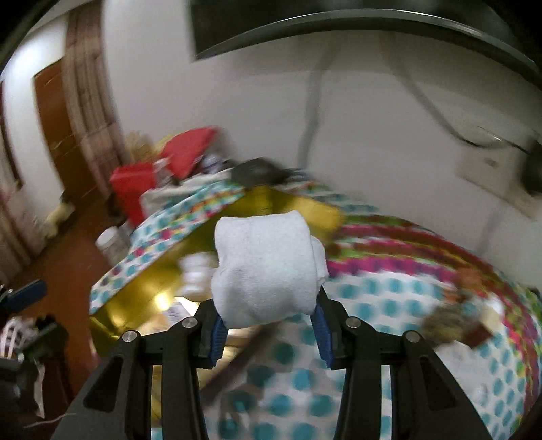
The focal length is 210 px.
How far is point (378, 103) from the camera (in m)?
0.248
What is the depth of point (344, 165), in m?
0.360
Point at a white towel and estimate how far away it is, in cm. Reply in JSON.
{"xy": [270, 275], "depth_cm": 8.8}
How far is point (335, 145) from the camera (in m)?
0.350
